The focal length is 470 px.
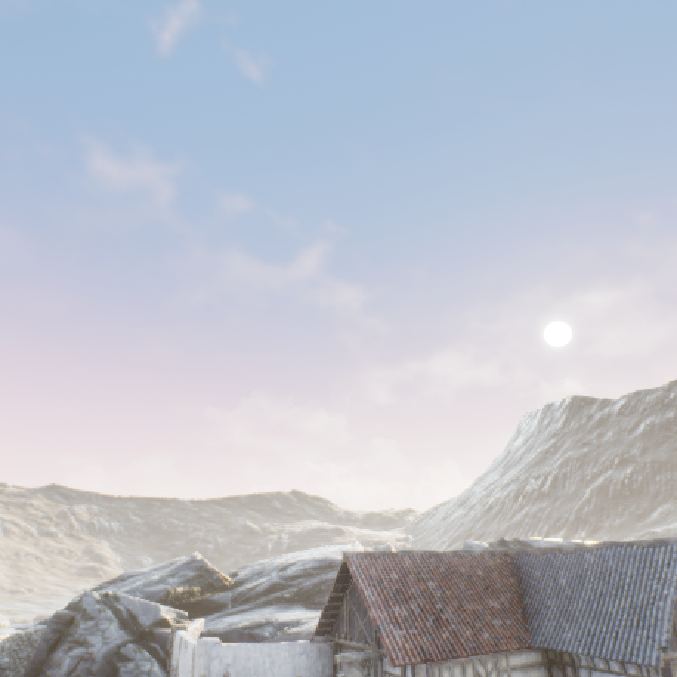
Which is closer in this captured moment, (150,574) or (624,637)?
(624,637)

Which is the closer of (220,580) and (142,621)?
(142,621)

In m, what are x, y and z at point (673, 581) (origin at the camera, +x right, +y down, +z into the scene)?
(9.70, 7.11, 12.64)

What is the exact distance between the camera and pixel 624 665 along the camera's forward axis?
12677 millimetres

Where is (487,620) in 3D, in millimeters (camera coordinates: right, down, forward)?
(5104, 9711, 15182)

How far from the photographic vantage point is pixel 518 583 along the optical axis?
689 inches

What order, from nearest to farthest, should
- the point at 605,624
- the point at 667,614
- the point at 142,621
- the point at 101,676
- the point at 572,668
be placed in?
the point at 667,614 → the point at 605,624 → the point at 572,668 → the point at 101,676 → the point at 142,621

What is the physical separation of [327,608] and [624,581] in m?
10.2

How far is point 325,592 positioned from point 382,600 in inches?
705

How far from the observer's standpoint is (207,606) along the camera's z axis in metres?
29.8

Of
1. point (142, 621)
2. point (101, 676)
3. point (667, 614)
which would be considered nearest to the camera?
point (667, 614)

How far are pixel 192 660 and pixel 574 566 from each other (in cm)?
1455

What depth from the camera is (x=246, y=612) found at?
1131 inches

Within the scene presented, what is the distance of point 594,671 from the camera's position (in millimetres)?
13419

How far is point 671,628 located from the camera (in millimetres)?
12316

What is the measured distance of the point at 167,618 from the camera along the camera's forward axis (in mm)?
24889

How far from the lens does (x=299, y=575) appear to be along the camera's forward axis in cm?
3168

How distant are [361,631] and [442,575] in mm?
3508

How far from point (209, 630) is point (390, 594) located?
1622cm

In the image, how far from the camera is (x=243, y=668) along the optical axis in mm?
16791

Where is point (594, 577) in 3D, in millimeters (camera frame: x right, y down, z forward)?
(8648, 8127, 14857)

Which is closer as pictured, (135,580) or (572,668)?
(572,668)

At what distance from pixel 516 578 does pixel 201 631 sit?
18.2m
